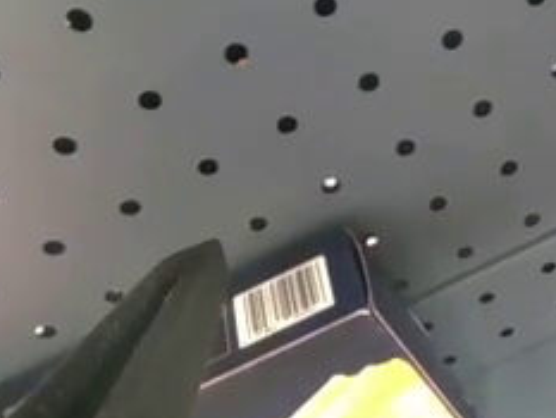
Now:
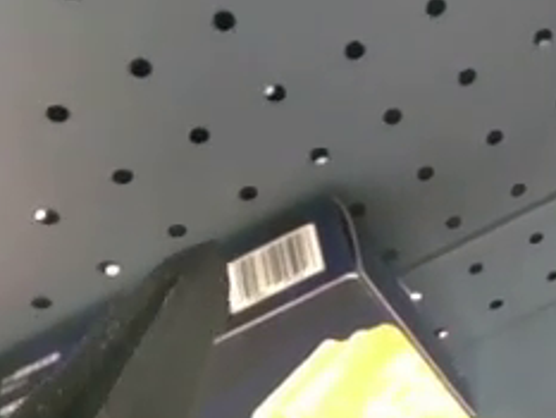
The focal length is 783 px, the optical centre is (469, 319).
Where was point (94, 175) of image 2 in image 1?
[101, 206]
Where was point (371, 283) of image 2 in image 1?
[381, 318]
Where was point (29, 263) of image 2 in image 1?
[34, 293]
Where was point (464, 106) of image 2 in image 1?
[478, 137]
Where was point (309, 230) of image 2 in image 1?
[319, 262]
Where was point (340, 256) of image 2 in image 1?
[350, 286]
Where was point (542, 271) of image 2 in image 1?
[554, 299]
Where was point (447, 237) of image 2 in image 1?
[458, 267]
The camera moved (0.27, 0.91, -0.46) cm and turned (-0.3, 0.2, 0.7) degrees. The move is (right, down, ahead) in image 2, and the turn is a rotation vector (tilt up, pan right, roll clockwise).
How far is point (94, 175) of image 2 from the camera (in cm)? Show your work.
Match in image 1: (101, 206)
Lens distortion: small
With the camera's turn undone = (101, 206) rotated by (0.3, -0.2, -0.7) degrees = (96, 206)
Parallax in y = 206 - 175 = 31 px
Pixels from centre = 206 - 319 = -113 px
Depth = (focal length * move down - pixels from centre * move ahead) / parallax = (783 * 0.91 - (-113) * (-0.46)) / 31 = (712.53 - 51.98) / 31 = 660.55 / 31 = 21.3 cm
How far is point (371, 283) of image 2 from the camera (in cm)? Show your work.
Match in image 1: (381, 318)
Lens distortion: small
With the camera's turn undone = (381, 318) rotated by (0.3, -0.2, -0.7) degrees = (378, 315)
Parallax in y = 315 - 283 = 32 px
Pixels from centre = 315 - 319 = -4 px
Depth = (focal length * move down - pixels from centre * move ahead) / parallax = (783 * 0.91 - (-4) * (-0.46)) / 32 = (712.53 - 1.84) / 32 = 710.69 / 32 = 22.2 cm
